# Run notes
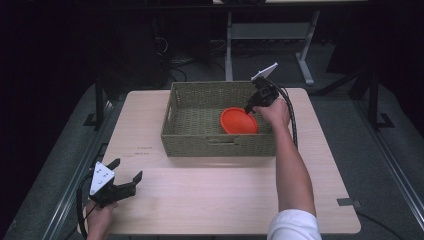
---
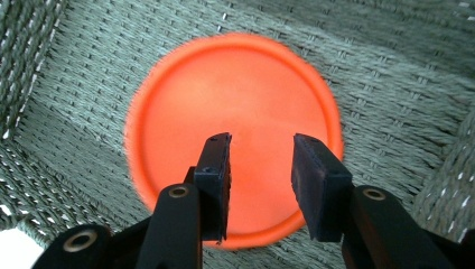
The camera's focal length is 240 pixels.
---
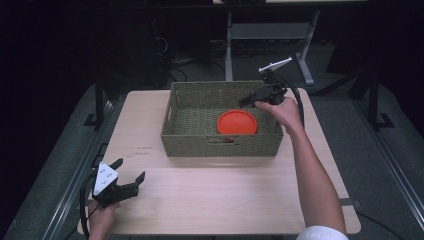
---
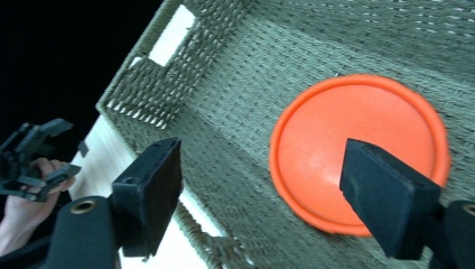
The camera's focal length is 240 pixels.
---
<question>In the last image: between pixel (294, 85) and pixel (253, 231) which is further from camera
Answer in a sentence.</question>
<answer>That's pixel (294, 85).</answer>
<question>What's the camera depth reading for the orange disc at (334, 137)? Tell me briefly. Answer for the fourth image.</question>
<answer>Somewhere near 23.6 centimetres.</answer>
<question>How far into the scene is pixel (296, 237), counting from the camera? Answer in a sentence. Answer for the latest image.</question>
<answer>I'd estimate 24.3 centimetres.</answer>
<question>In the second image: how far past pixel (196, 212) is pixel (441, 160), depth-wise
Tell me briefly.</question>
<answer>by 9.4 centimetres</answer>
